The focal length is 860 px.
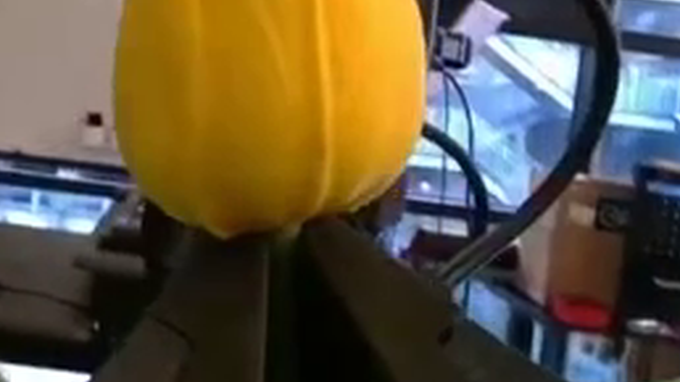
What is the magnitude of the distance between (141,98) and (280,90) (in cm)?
1.6

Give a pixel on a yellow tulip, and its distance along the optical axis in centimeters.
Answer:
(270, 22), 9.1 centimeters

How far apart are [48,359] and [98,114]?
7.357 ft

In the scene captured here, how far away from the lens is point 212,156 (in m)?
0.092

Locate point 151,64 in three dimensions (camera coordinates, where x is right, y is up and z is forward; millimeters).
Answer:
(-21, 14, 93)

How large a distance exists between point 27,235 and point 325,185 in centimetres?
128.4

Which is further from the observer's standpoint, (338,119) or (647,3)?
(647,3)

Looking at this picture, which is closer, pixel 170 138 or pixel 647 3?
pixel 170 138

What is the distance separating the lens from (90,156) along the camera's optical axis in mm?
3085

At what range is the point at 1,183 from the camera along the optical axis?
3.052 meters

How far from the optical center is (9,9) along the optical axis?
2977 mm

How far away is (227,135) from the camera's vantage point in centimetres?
9.2

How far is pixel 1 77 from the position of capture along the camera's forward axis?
2988 mm

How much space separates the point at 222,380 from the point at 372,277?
0.99 inches

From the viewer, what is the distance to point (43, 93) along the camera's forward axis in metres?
3.024

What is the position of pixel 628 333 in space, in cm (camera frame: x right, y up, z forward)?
(71.1, -35.0, 232.6)

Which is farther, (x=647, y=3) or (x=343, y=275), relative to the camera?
(x=647, y=3)

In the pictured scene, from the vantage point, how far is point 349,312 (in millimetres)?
79
